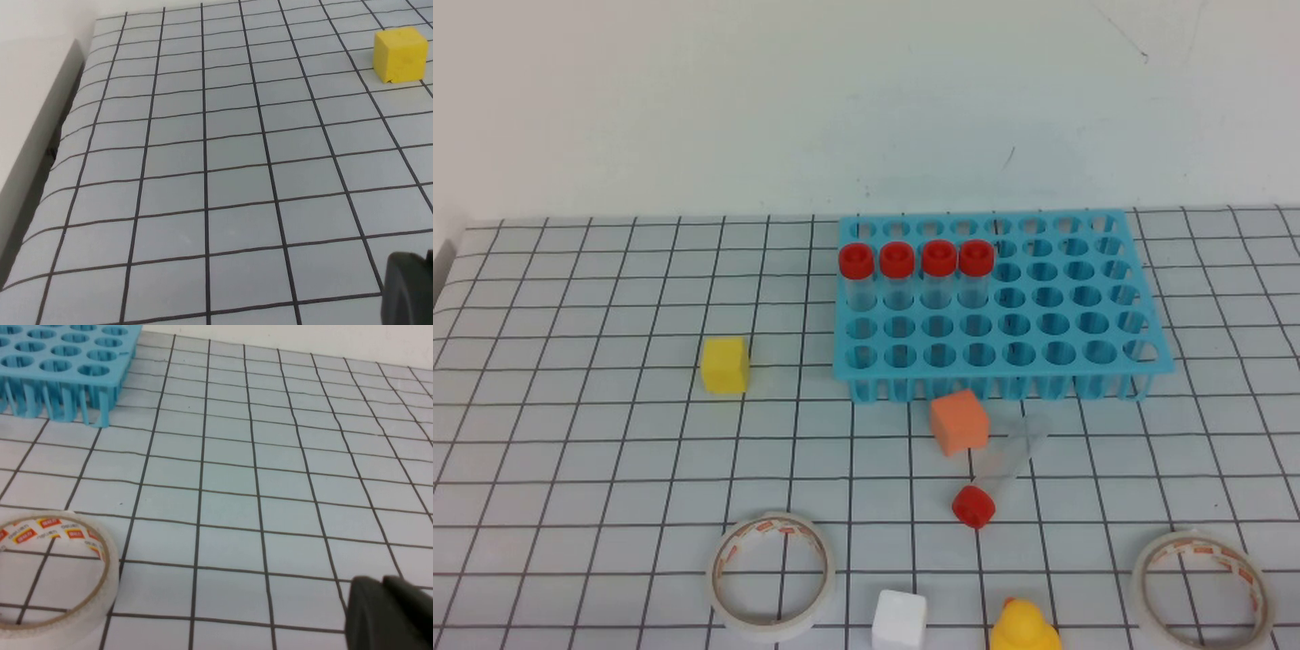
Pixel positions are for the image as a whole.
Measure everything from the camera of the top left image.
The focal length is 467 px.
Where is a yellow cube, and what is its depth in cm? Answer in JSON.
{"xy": [401, 53], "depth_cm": 42.3}
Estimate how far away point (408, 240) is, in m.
0.30
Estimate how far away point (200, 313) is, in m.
0.27
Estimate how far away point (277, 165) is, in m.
0.37
